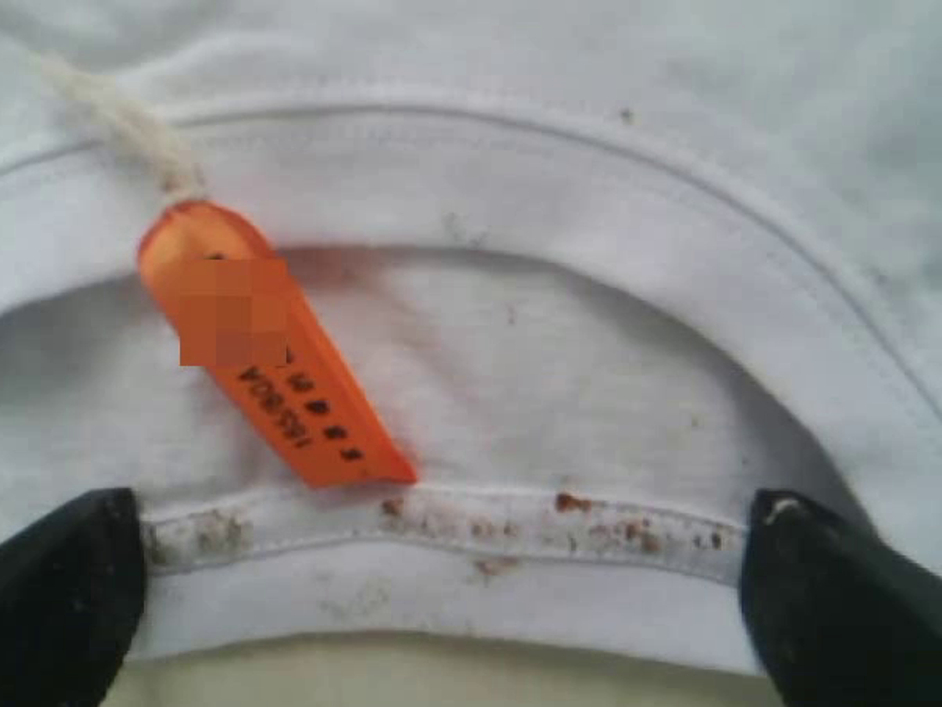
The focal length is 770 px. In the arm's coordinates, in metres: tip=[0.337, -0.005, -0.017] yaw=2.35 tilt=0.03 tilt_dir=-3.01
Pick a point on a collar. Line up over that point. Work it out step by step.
Collar: pixel (457, 532)
Spot straight below the gripper: (448, 531)
Error right in the picture ~ 0.002 m
Error up in the picture ~ -0.001 m
Picture right, in the arm's axes = (cos(yaw), sin(yaw)) = (cos(2.35), sin(2.35)) = (-0.703, 0.711)
Picture up, in the arm's axes = (-sin(yaw), cos(yaw)) = (-0.711, -0.703)
Move = error right * picture right + error up * picture up = 0.002 * (-0.703, 0.711) + (-0.001) * (-0.711, -0.703) = (-0.001, 0.002) m
Target = tip + move = (0.337, -0.005) + (-0.001, 0.002) = (0.336, -0.003) m
Length of the move = sqrt((-0.001)**2 + 0.002**2) = 0.002 m
Already lined up (within 0.02 m)? 0.002 < 0.02, so yes
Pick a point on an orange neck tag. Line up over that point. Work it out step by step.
Orange neck tag: pixel (276, 352)
Spot straight below the gripper: (448, 531)
Error right in the picture ~ -0.023 m
Error up in the picture ~ 0.034 m
Picture right, in the arm's axes = (cos(yaw), sin(yaw)) = (cos(2.35), sin(2.35)) = (-0.703, 0.711)
Picture up, in the arm's axes = (-sin(yaw), cos(yaw)) = (-0.711, -0.703)
Move = error right * picture right + error up * picture up = -0.023 * (-0.703, 0.711) + 0.034 * (-0.711, -0.703) = (-0.008, -0.040) m
Target = tip + move = (0.337, -0.005) + (-0.008, -0.040) = (0.329, -0.045) m
Length of the move = sqrt((-0.008)**2 + (-0.040)**2) = 0.041 m
Already lined up (within 0.02 m)? 0.041 >= 0.02, so no
